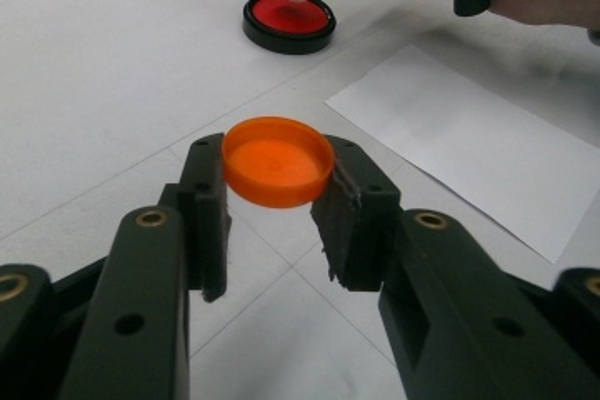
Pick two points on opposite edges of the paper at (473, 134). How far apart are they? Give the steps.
Physical span: about 15.0 cm
Edge pixels: (377, 67), (584, 212)
Span in pixels = sqrt((584 - 377)^2 + (212 - 67)^2) = 253 px
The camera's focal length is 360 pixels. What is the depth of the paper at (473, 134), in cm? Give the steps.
Depth = focal length * physical span / span in pixels = 360 * 15.0 / 253 = 21.3 cm
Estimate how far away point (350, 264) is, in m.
0.09
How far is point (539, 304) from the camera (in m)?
0.07
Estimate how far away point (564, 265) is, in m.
0.17
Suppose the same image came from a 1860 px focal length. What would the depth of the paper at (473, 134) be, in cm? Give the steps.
Depth = focal length * physical span / span in pixels = 1860 * 15.0 / 253 = 110.3 cm
